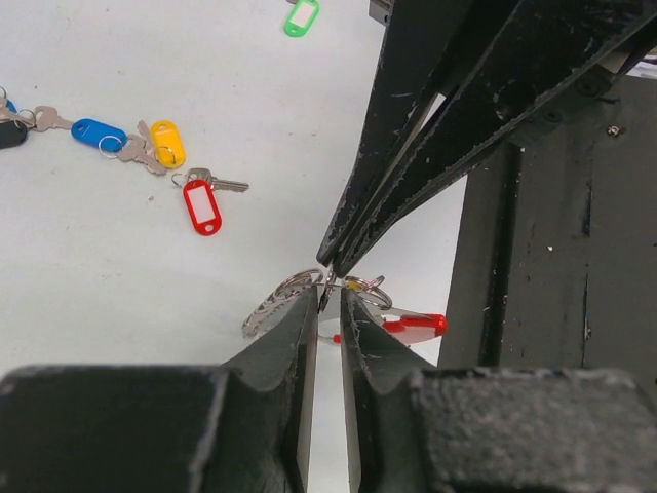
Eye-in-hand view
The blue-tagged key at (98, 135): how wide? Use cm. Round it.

2 cm

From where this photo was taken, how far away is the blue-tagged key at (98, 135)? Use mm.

331 mm

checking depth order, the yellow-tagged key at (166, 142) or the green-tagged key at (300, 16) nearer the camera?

the yellow-tagged key

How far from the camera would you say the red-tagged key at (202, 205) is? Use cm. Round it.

32 cm

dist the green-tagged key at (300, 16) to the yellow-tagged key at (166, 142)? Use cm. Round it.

18 cm

